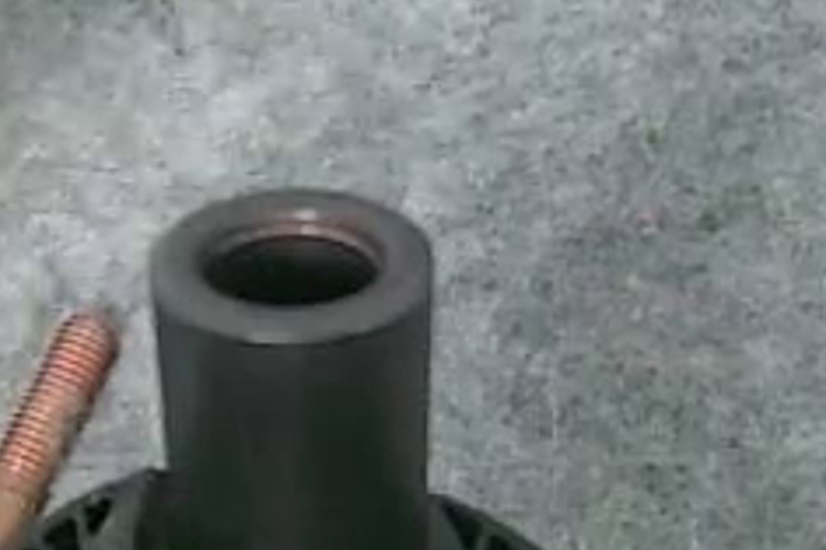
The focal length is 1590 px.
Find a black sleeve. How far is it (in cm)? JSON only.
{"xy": [292, 394], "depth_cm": 10.8}
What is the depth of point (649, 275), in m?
0.24
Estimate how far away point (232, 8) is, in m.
0.27
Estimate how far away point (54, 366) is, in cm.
24.7
